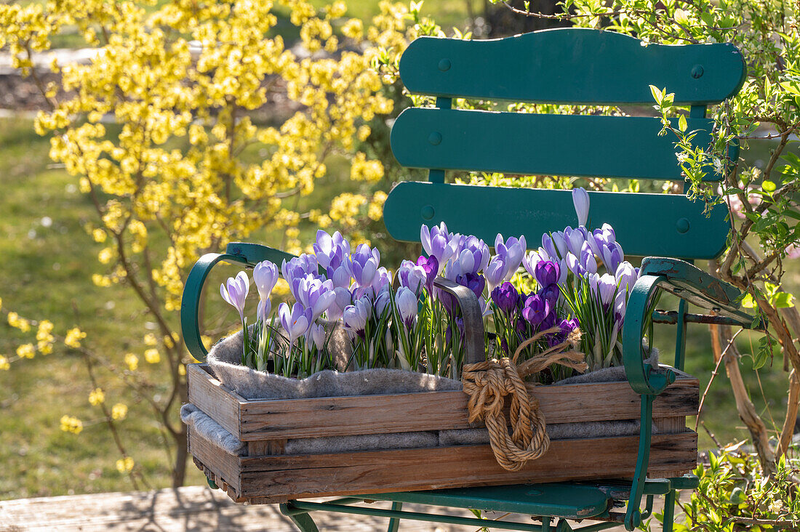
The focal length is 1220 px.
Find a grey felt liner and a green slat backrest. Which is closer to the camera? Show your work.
Grey felt liner: pixel (369, 386), depth ≈ 119.6 cm
Green slat backrest: pixel (557, 136), depth ≈ 175.1 cm
Compare the depths: 119.6 < 175.1
Closer to the camera: grey felt liner
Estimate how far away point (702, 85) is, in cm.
164.7
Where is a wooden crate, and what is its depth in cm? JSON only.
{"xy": [435, 460], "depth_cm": 120.1}
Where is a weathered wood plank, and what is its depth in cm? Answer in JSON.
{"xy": [458, 467], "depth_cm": 120.9}
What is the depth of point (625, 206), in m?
1.688
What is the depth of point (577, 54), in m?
1.738
